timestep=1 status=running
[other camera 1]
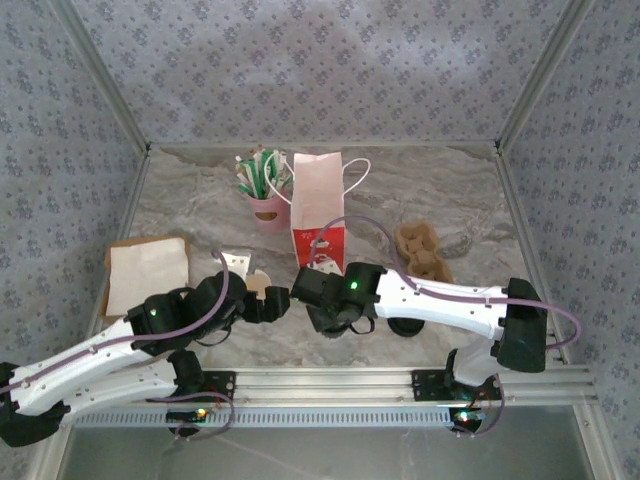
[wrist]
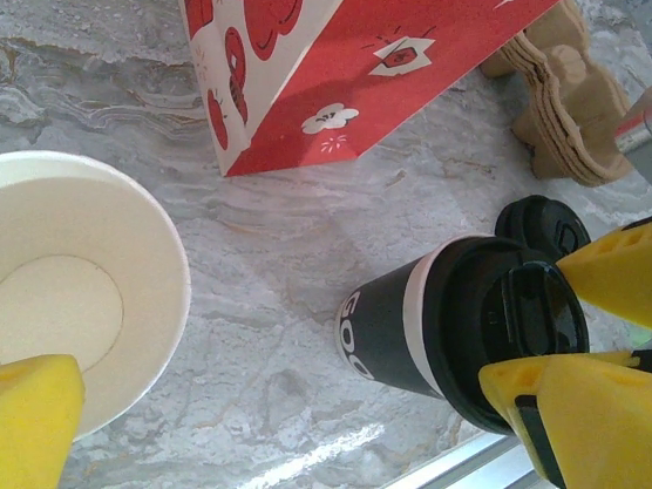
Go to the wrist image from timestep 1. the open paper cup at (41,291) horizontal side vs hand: left
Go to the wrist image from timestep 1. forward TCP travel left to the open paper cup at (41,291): 12 cm
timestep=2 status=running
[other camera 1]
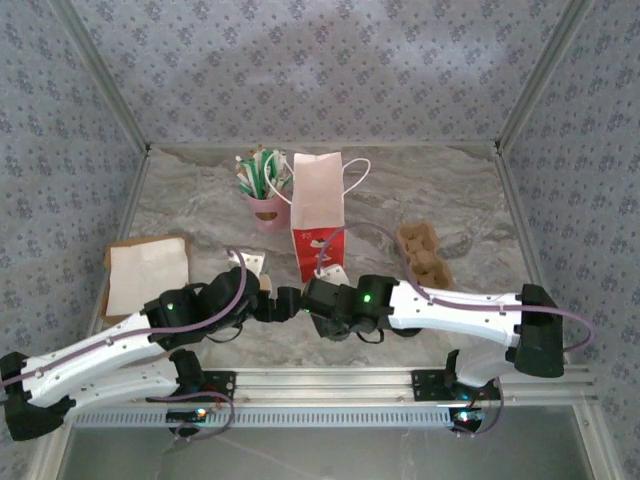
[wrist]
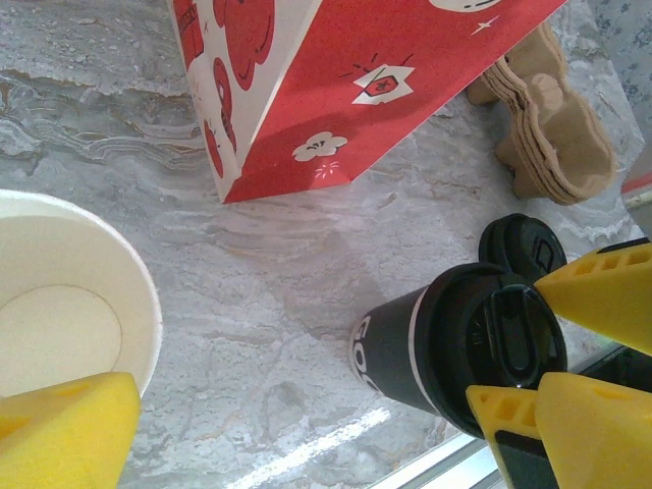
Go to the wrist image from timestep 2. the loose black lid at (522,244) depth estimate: 35 cm
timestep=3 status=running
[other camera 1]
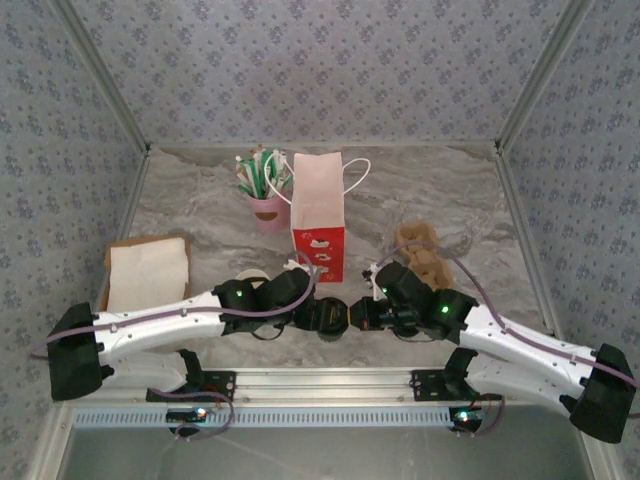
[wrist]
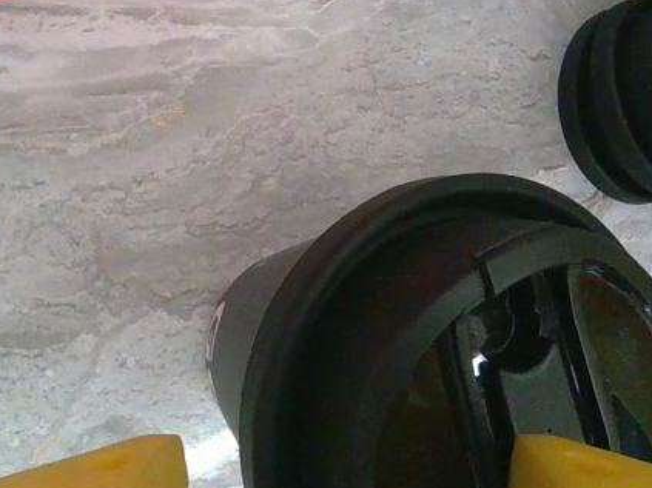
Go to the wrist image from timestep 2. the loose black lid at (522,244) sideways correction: 16 cm to the right
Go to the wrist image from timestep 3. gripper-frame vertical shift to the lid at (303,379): 1 cm up
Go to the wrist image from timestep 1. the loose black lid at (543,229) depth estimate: 36 cm
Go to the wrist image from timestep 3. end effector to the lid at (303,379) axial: 1 cm
